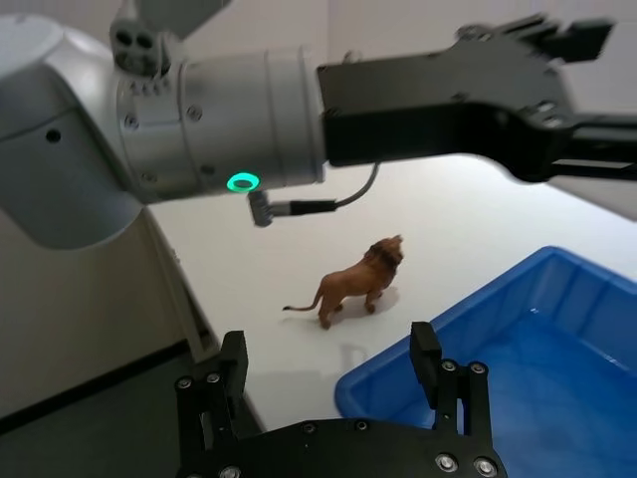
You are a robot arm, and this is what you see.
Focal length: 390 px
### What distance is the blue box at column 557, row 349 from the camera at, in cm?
Approx. 33cm.

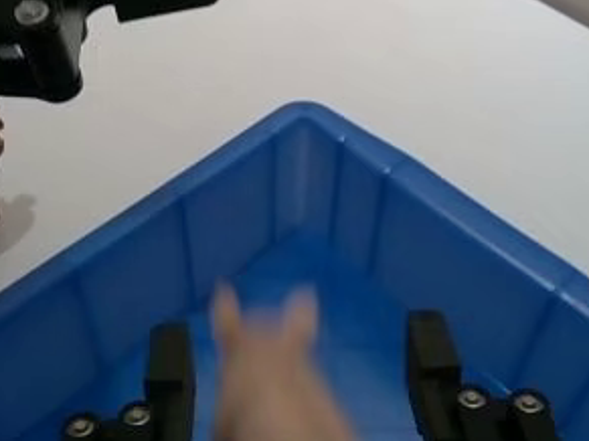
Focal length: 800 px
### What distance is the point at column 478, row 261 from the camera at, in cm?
Approx. 29cm.

